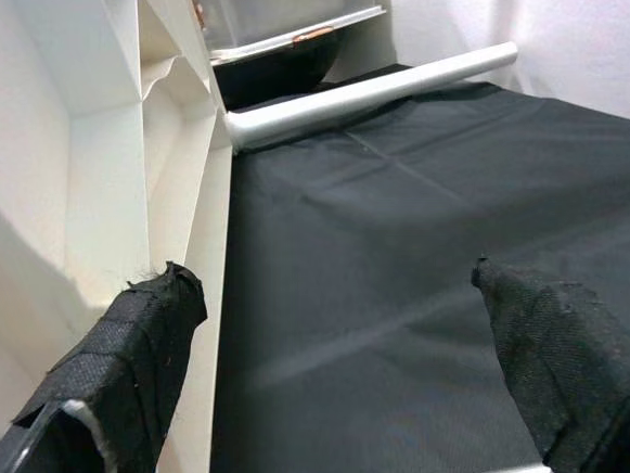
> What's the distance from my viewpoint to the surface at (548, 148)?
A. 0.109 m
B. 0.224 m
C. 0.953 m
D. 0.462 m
D.
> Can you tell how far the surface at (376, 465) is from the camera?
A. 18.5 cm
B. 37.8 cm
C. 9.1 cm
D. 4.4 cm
A.
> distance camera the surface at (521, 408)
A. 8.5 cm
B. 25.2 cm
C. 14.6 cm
A.
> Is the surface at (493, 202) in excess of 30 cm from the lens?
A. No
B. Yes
B.
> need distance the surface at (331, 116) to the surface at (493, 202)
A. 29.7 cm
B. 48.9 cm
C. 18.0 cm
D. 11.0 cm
A.
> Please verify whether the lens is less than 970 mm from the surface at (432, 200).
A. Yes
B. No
A.
